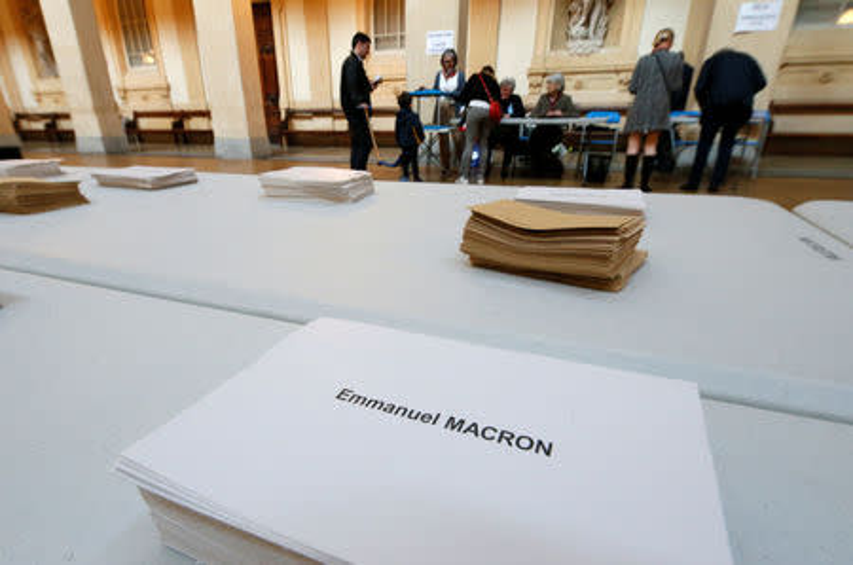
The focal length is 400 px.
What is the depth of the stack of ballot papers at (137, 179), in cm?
138.3
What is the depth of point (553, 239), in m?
0.609
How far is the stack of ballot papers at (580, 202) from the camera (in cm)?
92.2
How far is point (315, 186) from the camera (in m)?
1.180
